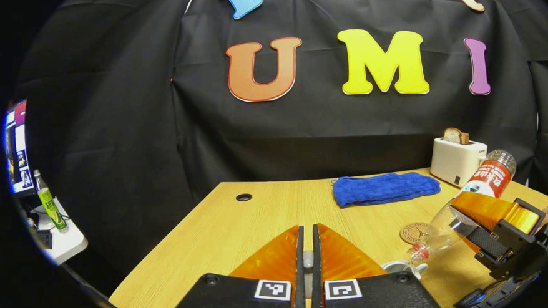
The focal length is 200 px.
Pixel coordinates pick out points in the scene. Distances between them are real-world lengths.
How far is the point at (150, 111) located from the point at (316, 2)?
82.1 cm
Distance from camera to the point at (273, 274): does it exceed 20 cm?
no
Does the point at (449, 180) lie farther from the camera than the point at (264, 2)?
no
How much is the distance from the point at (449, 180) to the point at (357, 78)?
51.8 cm
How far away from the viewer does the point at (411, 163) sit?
62.8 cm
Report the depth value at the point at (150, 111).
64.9 cm
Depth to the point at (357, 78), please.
60.7 cm
